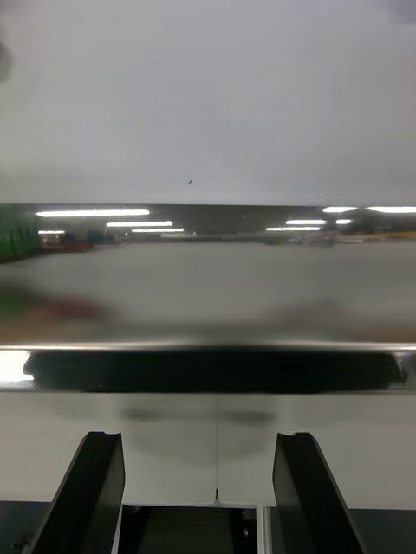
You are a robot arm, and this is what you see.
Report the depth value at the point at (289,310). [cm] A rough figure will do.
Close to 6 centimetres.
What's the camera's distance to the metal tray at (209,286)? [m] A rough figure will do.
Roughly 0.07 metres from the viewpoint.
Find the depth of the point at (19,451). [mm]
Around 120 millimetres.
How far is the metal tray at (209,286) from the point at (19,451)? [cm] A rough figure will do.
Close to 10 centimetres.
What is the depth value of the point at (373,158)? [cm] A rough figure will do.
It's 7 centimetres away.
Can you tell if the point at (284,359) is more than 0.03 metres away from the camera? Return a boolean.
true
